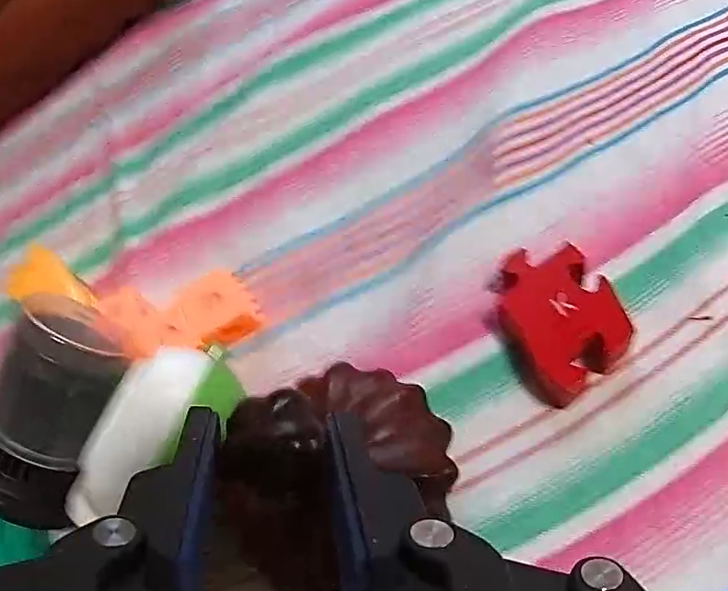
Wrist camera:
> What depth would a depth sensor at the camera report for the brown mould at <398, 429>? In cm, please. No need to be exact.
14 cm
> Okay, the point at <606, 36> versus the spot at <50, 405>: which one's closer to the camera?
the spot at <50, 405>
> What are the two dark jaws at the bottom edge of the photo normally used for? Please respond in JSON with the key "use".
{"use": "gripping and holding objects"}
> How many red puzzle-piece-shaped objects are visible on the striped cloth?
There is one red puzzle-piece-shaped object.
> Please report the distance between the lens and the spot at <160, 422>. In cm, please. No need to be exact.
16 cm
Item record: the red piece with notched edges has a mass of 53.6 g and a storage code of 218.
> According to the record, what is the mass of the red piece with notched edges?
53.6 g
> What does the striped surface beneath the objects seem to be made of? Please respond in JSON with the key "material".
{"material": "fabric"}
